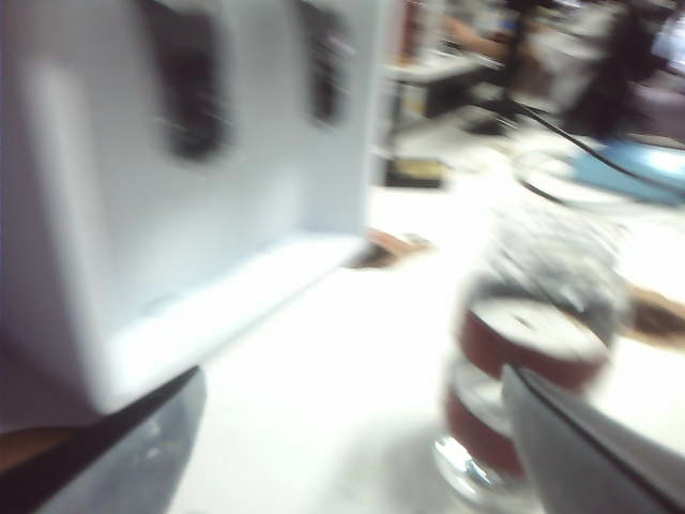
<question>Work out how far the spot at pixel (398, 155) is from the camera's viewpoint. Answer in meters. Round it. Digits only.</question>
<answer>0.61</answer>
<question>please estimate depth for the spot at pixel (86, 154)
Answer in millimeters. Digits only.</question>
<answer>225</answer>
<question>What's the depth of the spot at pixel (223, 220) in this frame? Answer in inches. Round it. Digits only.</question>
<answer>13</answer>
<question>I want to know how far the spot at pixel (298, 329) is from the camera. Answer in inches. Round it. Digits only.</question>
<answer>14</answer>
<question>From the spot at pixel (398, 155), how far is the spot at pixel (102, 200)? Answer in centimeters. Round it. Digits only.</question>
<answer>42</answer>
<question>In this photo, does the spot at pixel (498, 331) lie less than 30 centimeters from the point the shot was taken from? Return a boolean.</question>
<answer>true</answer>
